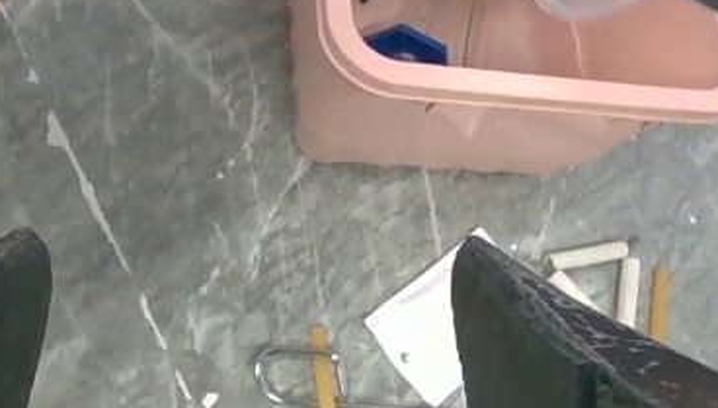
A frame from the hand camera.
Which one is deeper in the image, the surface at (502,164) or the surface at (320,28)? The surface at (502,164)
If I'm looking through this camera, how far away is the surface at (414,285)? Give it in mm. Roughly 481 millimetres
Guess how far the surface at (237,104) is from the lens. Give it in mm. Roughly 486 millimetres
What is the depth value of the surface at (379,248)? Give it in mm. Roughly 484 millimetres
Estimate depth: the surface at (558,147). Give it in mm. Roughly 457 millimetres
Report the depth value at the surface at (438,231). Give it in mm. Roughly 500 millimetres
